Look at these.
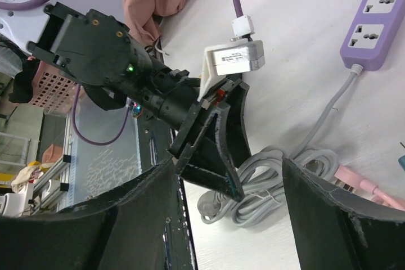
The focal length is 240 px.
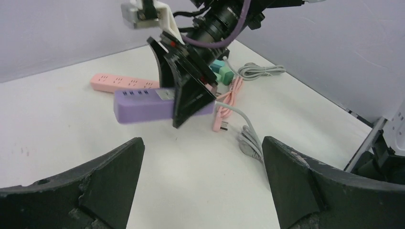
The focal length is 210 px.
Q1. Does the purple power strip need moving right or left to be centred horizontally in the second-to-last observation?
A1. left

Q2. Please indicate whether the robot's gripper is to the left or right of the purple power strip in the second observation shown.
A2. right

